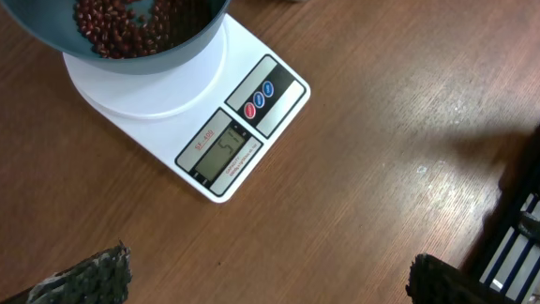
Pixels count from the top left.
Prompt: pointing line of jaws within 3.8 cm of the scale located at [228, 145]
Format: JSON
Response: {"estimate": false}

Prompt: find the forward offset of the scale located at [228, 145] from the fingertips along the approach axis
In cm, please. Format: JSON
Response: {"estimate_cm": 19.8}

